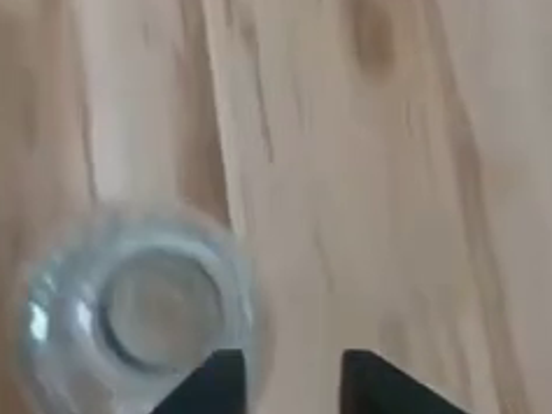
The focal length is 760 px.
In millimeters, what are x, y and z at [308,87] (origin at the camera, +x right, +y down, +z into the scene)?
(12, -43, 281)

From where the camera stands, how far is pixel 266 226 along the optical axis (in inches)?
10.23

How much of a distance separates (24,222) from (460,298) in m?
0.153

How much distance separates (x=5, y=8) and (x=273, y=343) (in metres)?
0.145

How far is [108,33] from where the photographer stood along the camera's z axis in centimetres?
26.4

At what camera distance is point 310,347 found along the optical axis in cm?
25.2

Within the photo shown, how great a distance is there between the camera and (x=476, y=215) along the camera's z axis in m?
0.285

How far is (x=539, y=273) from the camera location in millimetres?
286

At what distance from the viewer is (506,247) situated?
285 millimetres

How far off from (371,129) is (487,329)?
0.084m

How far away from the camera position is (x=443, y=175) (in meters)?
0.286

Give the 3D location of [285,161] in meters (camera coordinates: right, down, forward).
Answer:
(0.003, -0.016, 0.269)

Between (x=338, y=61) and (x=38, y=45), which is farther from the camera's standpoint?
(x=338, y=61)

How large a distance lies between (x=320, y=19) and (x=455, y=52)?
0.056 m

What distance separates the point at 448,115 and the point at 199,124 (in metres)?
0.097

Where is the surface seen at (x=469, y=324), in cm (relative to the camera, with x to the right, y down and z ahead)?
(6.9, 4.2, 27.1)

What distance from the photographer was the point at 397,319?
26.4 centimetres

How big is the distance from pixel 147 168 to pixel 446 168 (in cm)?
11.2

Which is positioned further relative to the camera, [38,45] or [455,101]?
[455,101]

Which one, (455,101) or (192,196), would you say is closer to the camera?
(192,196)

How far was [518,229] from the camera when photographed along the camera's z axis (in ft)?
0.947
